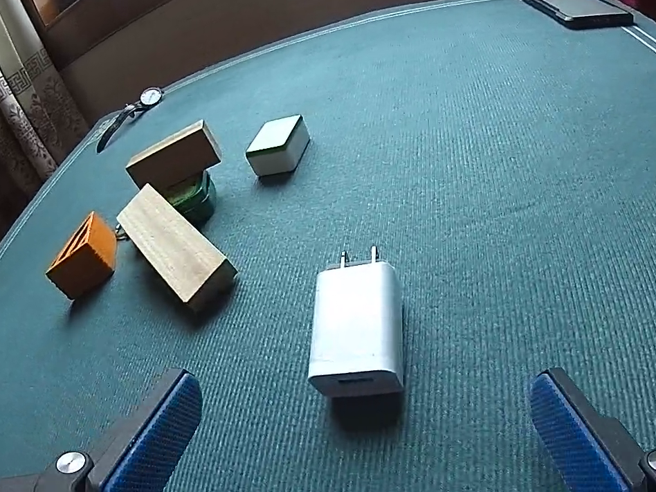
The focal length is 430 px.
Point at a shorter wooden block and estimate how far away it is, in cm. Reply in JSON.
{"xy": [173, 154], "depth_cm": 24.4}
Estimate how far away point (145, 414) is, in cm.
8.4
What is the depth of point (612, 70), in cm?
25.2
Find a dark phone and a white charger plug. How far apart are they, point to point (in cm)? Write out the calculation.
Dark phone: pixel (574, 6), depth ≈ 33.8 cm
White charger plug: pixel (356, 329), depth ≈ 13.9 cm
Offset in the image plane ≈ 34.0 cm
Depth offset = 33.8 − 13.9 = 19.9 cm
Total distance = √(offset in the image plane² + depth offset²) = √(34.0² + 19.9²) = 39.4 cm
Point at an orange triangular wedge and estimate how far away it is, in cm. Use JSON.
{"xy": [83, 255], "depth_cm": 22.8}
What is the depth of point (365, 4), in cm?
62.3
